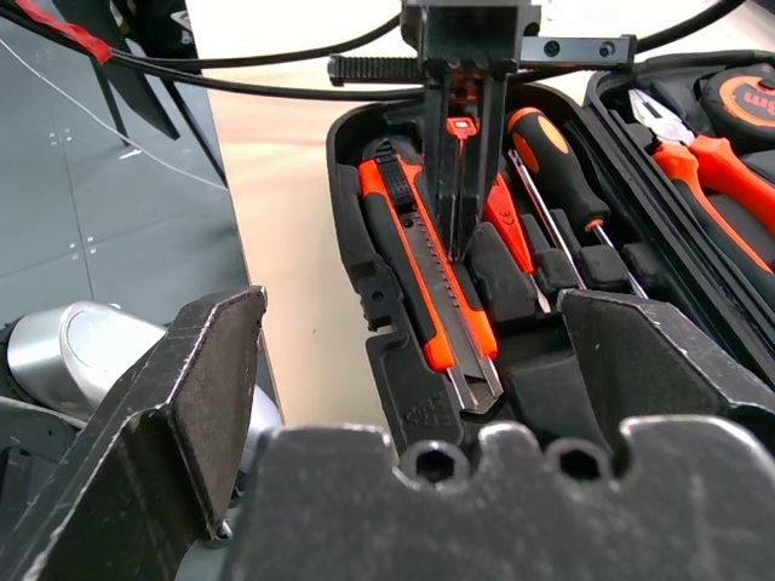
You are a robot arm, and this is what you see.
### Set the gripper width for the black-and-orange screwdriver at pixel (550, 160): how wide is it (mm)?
22 mm.

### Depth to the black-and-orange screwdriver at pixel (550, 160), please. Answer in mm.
245 mm.

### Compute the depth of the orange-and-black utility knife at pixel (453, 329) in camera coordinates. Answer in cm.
19.7 cm.

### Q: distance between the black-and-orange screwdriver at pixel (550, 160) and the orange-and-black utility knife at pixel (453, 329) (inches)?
4.3 in.

